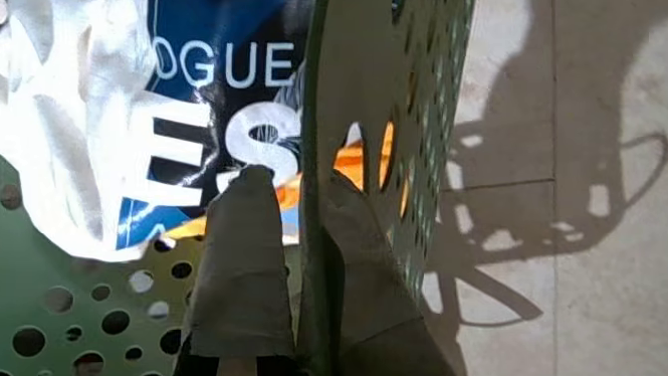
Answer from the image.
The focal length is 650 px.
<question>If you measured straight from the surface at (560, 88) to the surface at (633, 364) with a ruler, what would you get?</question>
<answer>34.6 centimeters</answer>
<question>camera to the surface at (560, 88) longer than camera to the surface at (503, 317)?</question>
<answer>No</answer>
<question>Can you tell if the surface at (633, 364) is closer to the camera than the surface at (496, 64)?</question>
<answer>No</answer>
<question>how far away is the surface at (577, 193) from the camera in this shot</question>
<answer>71.1 centimeters</answer>
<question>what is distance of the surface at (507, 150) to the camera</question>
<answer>69.3 centimeters</answer>
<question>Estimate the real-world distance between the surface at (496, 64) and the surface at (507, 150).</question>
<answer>9.2 centimeters</answer>
